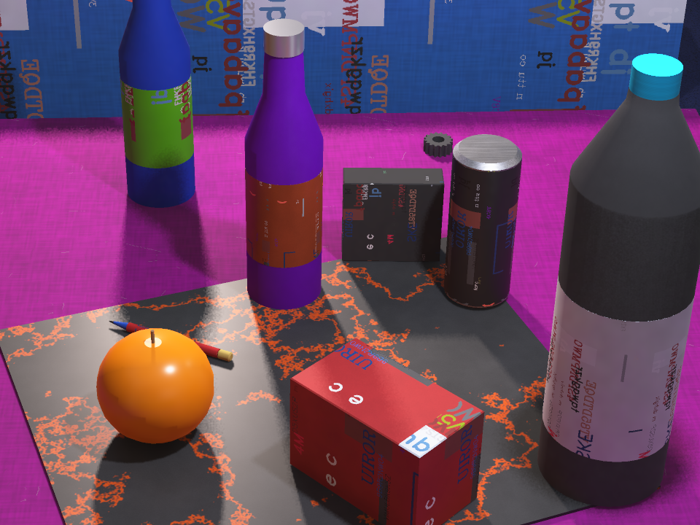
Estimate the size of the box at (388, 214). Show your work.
Real span: about 8.2 cm
Opposite edges: (342, 214), (442, 215)
Span in the image = sqrt((442 - 342)^2 + (215 - 214)^2) = 100 px
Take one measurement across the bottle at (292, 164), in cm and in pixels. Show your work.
Real span: about 5.9 cm
Opposite edges: (245, 164), (322, 164)
Span in the image = 322 - 245 = 77 px
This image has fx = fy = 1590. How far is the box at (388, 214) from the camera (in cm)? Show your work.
Distance = focal length * real span / span in the image = 1590 * 8.2 / 100 = 130.4 cm
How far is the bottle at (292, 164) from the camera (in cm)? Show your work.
Distance = focal length * real span / span in the image = 1590 * 5.9 / 77 = 121.8 cm
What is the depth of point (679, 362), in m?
1.03
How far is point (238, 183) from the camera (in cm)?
142.3
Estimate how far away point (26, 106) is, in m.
1.64
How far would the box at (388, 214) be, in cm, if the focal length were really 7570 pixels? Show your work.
Distance = focal length * real span / span in the image = 7570 * 8.2 / 100 = 620.7 cm
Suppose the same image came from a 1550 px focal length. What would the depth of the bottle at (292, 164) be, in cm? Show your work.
Distance = focal length * real span / span in the image = 1550 * 5.9 / 77 = 118.8 cm
